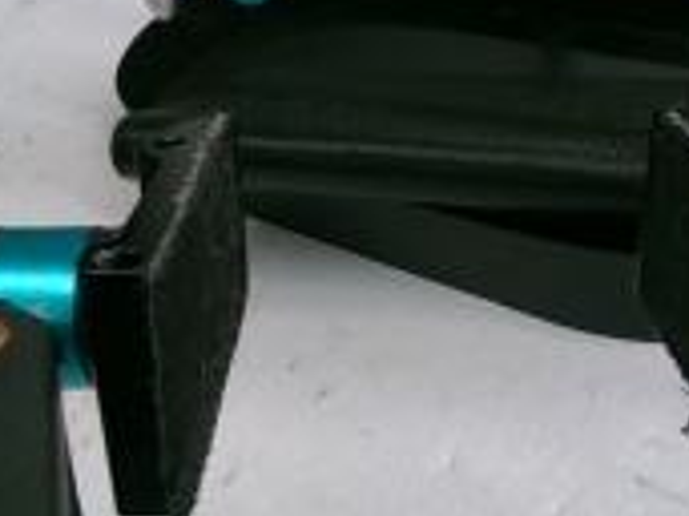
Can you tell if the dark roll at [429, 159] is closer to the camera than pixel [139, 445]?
No
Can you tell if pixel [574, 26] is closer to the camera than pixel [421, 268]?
No
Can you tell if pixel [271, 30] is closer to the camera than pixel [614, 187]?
No
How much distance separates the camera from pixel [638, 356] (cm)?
Roughly 22.1 centimetres
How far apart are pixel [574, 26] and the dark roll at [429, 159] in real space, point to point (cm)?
Roughly 15.7 centimetres
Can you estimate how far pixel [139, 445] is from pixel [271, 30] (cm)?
Roughly 34.9 centimetres
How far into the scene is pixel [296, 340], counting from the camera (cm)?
Roughly 25.3 centimetres
